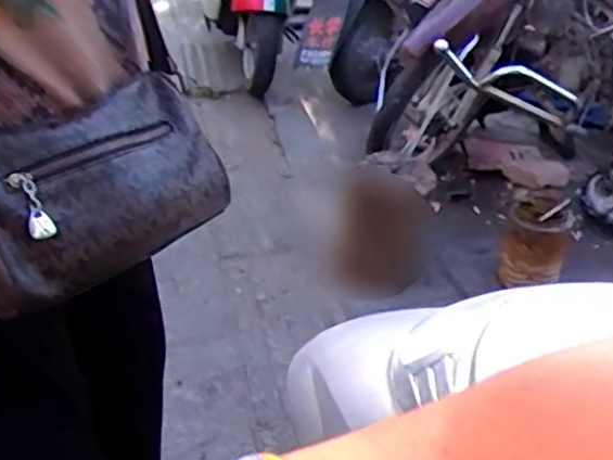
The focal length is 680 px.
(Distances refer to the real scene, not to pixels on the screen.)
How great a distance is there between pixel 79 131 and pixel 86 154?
1.9 cm

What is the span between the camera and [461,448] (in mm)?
188

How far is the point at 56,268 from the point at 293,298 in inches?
49.88

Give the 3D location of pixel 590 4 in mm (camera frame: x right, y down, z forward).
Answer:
(850, -673, 2052)

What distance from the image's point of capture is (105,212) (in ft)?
1.730

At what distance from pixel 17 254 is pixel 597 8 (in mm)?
2038

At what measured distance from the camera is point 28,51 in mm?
514

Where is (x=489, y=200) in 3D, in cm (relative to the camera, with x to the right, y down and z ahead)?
(59.5, -9.7, 222.1)

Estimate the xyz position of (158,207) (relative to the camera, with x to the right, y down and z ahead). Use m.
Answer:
(-0.120, -0.018, 0.550)

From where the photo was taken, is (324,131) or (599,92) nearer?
(599,92)

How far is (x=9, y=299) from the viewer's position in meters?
0.513

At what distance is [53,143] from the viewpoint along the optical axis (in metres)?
0.522

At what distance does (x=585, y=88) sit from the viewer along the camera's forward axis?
2.181 meters

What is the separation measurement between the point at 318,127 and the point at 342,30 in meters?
0.473

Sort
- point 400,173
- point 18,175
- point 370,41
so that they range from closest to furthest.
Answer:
point 18,175 → point 400,173 → point 370,41

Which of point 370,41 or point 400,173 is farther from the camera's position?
point 370,41

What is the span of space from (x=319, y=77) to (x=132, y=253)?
2.246 metres

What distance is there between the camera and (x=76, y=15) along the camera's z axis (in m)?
0.533

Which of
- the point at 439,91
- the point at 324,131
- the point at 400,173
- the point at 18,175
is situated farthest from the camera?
the point at 324,131

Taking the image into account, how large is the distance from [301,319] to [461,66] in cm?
81.3

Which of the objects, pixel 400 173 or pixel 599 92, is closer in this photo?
pixel 400 173

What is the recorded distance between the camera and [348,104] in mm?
2794

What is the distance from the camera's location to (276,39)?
9.292 ft
